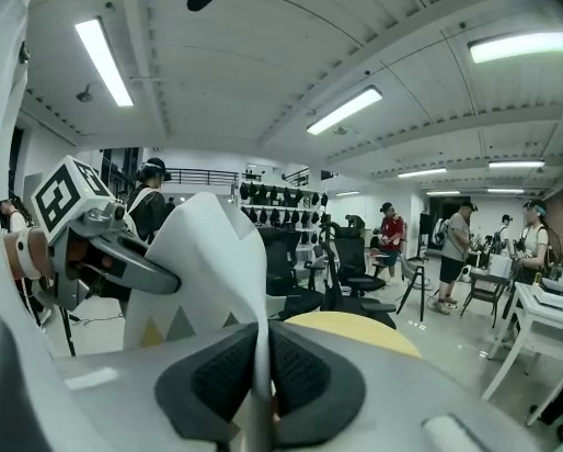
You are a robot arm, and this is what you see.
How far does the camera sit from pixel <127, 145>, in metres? 2.32 m from the camera.
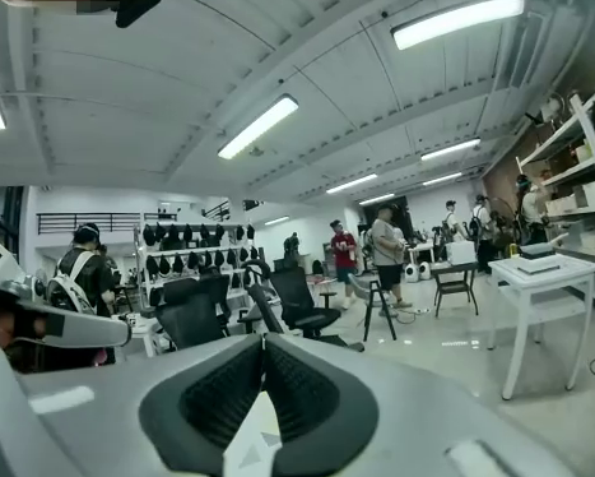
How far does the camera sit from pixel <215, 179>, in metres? 3.63 m from the camera.
